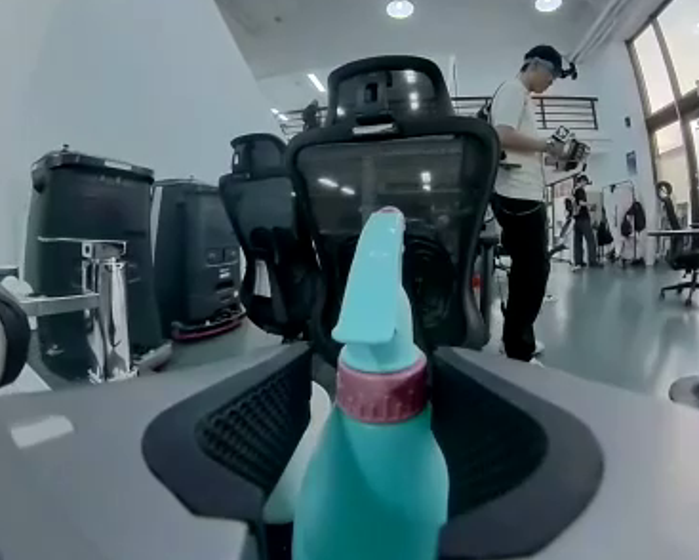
<question>camera distance: the spot at (602,265) less than the spot at (164,101)?
[A] No [B] Yes</question>
<answer>A</answer>
<question>What distance separates the spot at (153,67) from the camera?
[A] 3.11 m [B] 0.41 m [C] 1.59 m [D] 0.81 m</question>
<answer>C</answer>
<question>Compute the depth of the spot at (423,185) in camera coordinates.
[A] 0.42 m [B] 0.60 m</question>
<answer>B</answer>
<question>At what distance from the camera does the spot at (195,357) appear?
[A] 2.41 m [B] 5.08 m [C] 1.66 m [D] 3.50 m</question>
<answer>C</answer>
